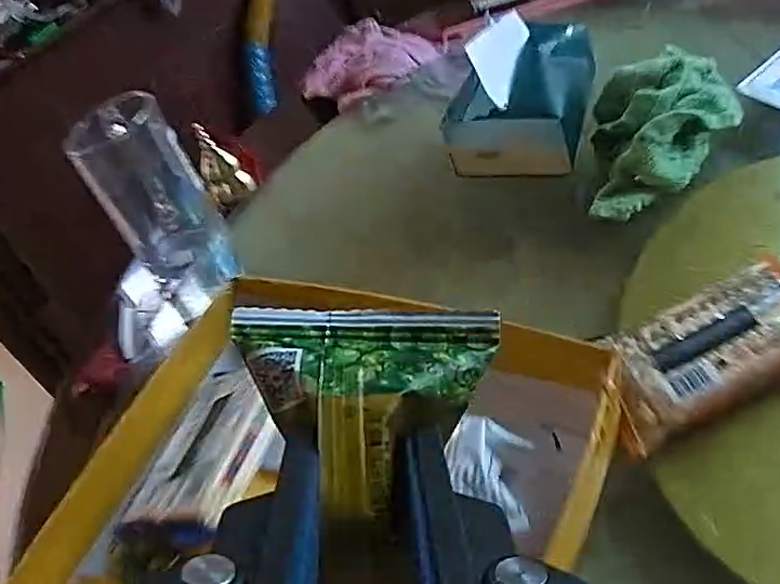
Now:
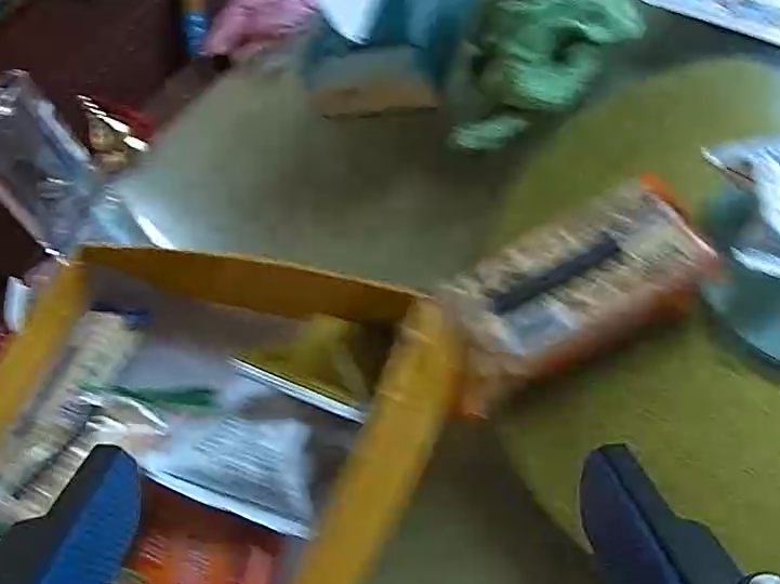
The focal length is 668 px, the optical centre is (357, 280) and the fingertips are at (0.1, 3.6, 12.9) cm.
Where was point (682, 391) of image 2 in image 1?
out of view
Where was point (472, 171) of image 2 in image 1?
[603, 238]
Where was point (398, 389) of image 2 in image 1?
[595, 430]
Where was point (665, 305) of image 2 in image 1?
out of view
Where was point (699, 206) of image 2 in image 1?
out of view
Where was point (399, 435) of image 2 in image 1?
[594, 469]
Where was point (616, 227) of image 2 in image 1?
[747, 299]
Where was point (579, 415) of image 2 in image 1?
[713, 457]
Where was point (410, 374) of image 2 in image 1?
[602, 417]
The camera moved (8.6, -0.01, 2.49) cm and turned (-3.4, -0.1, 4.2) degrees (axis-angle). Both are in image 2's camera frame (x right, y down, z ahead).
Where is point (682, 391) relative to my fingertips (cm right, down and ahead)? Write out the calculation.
Match in image 1: out of view, so can't triangulate
Estimated depth ~ 24.3 cm
Right of the camera ~ 13.1 cm
Down from the camera ~ 4.5 cm
Offset = (right, down, depth) - fingertips = (13.1, 4.5, 24.3) - (0.1, 3.6, 12.9) = (13.0, 0.9, 11.4) cm
Between the fingers? no
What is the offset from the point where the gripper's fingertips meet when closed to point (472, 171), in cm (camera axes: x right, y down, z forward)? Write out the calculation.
Match in image 1: (603, 238)
Lens distortion: too large to triangulate
Estimated depth ~ 36.2 cm
Right of the camera ~ 6.4 cm
Down from the camera ~ -6.1 cm
Offset = (right, down, depth) - fingertips = (6.4, -6.1, 36.2) - (0.1, 3.6, 12.9) = (6.3, -9.7, 23.3) cm
Between the fingers? no
